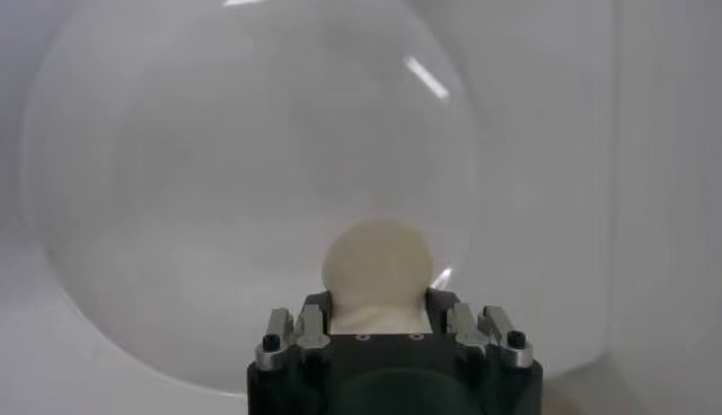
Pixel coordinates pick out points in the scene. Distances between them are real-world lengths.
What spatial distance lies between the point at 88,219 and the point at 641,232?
1.660ft

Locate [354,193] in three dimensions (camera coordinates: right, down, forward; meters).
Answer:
(-0.007, -0.017, 0.302)

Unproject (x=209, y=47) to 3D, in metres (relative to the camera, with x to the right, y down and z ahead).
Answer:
(-0.104, -0.112, 0.248)

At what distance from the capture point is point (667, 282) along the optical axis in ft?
1.259

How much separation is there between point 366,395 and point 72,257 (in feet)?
0.694

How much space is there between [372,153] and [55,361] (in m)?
0.263

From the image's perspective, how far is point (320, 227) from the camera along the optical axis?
295 mm

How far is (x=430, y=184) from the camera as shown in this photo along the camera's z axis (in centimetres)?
32.2

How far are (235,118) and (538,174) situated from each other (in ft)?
0.956

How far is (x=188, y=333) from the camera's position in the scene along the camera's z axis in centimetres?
26.7

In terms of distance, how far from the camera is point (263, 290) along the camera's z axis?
283 mm

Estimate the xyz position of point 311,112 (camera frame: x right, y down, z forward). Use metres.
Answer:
(-0.039, -0.077, 0.281)

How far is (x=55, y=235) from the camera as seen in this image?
222mm

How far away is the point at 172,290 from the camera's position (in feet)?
0.853

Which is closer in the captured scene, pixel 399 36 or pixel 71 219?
pixel 71 219

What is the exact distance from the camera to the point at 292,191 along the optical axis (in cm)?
28.3

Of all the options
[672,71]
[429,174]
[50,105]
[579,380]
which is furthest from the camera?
[579,380]

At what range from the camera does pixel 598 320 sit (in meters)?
0.431

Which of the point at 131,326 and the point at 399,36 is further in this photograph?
the point at 399,36

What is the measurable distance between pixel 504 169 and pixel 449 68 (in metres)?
0.115

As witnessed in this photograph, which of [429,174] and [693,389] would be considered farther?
[693,389]

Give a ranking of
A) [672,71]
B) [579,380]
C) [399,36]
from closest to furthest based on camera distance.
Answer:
[399,36] → [672,71] → [579,380]

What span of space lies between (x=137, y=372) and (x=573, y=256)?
0.422 m
